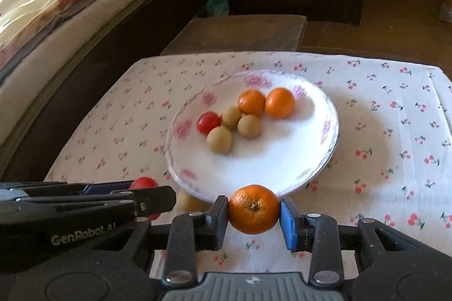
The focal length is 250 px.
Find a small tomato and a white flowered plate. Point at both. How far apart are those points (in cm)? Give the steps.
Small tomato: pixel (209, 123), depth ≈ 27.5 cm
White flowered plate: pixel (284, 159), depth ≈ 25.5 cm
Difference in the image plane ≈ 8.9 cm
Depth difference = 27.5 - 25.5 = 2.0 cm
Straight-line distance = sqrt(difference in the image plane^2 + depth difference^2) = sqrt(8.9^2 + 2.0^2) = 9.1 cm
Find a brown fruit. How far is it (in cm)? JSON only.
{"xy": [189, 200], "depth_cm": 22.8}
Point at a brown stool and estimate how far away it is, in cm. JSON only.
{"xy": [243, 31], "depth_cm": 45.2}
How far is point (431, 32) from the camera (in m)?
0.772
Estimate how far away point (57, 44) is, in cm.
31.8
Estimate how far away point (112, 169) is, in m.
0.292
